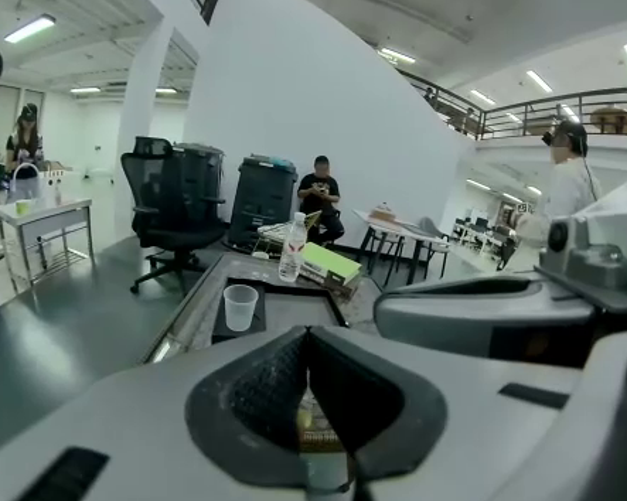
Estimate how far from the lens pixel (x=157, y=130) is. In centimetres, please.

Depth: 458.9 centimetres.

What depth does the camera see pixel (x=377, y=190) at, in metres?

About 3.184 metres.

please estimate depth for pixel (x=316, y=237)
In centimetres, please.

I'd say 274.1 centimetres.

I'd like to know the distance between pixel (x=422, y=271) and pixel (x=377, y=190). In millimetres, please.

About 1509 millimetres, straight-line.

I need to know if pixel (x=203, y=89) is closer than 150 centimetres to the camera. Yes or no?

no

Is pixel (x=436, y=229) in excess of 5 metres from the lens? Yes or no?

no

